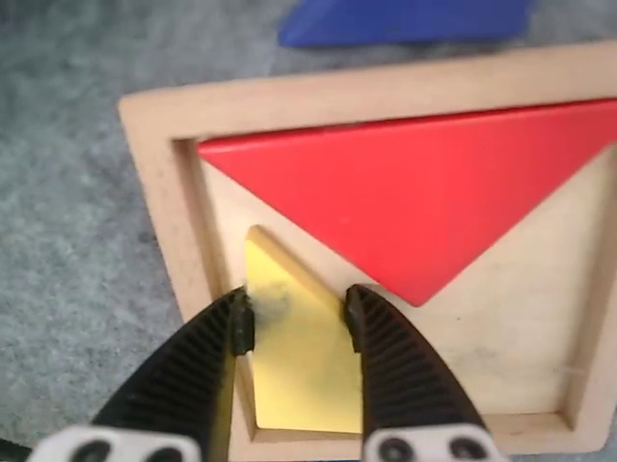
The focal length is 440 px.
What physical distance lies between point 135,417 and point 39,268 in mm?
68

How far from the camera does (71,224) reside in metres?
0.12

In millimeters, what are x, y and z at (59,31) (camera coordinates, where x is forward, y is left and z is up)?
(94, 52, 42)

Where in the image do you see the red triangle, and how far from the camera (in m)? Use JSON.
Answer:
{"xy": [425, 192], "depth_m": 0.108}

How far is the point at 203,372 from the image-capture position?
9.2cm

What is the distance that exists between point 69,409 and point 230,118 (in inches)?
4.82

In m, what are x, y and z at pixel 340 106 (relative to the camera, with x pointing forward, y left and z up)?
(0.098, -0.008, 0.027)

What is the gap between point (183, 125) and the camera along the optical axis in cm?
10.1

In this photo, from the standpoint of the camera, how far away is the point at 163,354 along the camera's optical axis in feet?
0.31

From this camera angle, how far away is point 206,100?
9.8 cm

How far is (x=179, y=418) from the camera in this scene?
0.08 m

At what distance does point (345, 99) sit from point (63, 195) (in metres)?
0.08

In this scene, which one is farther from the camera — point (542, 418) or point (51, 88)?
point (542, 418)

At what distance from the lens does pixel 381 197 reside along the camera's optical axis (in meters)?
0.11

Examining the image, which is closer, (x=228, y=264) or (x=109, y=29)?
(x=109, y=29)

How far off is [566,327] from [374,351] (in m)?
0.07

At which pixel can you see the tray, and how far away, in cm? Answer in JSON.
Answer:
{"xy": [155, 192], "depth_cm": 10.9}

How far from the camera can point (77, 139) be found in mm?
106
